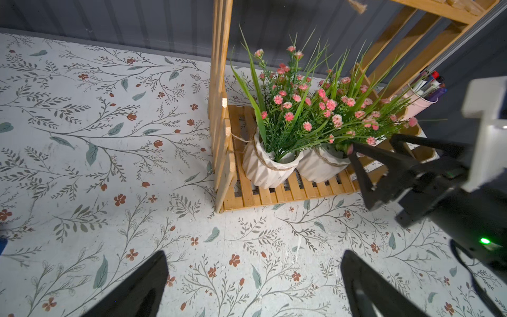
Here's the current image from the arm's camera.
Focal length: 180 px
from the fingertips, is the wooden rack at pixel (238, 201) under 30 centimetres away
yes
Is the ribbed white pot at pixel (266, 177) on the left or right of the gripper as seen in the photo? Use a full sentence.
Aligning the TCP with the ribbed white pot at pixel (266, 177) requires a shift to the right.
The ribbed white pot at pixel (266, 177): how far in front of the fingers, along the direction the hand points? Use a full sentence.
For the fingertips to be even with the ribbed white pot at pixel (266, 177), the arm must advance 18.1 centimetres.
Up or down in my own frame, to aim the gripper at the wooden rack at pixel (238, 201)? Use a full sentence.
For pointing at the wooden rack at pixel (238, 201), the required vertical shift in gripper coordinates is down.
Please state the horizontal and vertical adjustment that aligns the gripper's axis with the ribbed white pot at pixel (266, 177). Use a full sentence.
Aligning the claw with the ribbed white pot at pixel (266, 177) in the gripper's frame takes 2.2 centimetres to the right and 6.9 centimetres down.
